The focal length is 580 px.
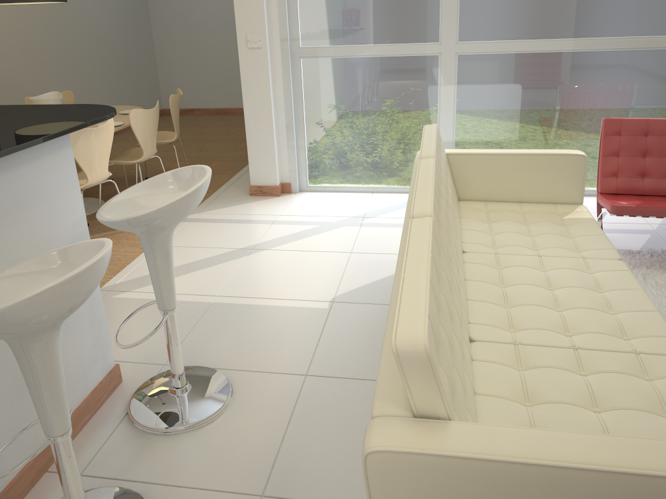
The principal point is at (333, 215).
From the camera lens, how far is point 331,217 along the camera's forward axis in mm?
4605

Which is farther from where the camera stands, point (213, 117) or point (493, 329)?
point (213, 117)

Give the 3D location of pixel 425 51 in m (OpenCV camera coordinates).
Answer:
(0.75, -1.33, 4.67)

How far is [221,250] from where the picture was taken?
4.06 meters

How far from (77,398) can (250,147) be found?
3062 millimetres

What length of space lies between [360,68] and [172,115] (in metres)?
1.79

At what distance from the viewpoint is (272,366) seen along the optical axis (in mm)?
2720

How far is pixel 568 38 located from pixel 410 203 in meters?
2.73

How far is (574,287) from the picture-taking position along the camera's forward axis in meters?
2.41

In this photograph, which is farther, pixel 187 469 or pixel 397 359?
pixel 187 469

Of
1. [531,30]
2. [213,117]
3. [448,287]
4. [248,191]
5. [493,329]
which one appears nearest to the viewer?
[448,287]

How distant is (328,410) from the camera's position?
7.90 feet

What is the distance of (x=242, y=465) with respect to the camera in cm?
213

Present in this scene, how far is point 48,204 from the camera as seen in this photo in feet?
7.01

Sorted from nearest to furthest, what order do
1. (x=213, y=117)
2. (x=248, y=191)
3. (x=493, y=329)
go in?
(x=493, y=329) → (x=248, y=191) → (x=213, y=117)

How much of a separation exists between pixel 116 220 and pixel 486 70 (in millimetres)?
3520

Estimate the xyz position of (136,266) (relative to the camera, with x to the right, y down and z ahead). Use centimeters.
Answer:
(-132, 34, 386)

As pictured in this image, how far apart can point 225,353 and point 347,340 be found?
610mm

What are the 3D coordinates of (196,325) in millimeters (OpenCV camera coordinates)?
(-738, 592, 3105)

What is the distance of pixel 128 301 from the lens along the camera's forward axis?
11.1 ft

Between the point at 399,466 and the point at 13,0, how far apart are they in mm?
4470

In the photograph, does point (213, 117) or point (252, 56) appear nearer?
point (252, 56)

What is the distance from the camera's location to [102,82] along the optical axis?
7.85 m
